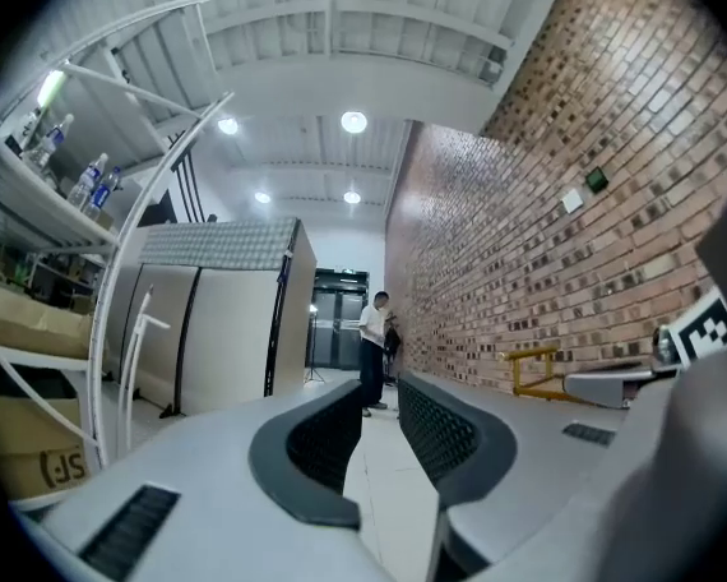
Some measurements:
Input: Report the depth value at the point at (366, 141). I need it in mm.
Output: approximately 4364 millimetres
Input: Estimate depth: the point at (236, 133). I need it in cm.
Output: approximately 386.7 centimetres
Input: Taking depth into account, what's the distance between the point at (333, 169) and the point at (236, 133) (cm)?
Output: approximately 304.1 centimetres
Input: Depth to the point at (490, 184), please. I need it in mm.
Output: approximately 1142 millimetres
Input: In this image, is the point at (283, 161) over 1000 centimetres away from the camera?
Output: no
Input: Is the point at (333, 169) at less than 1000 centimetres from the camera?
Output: yes
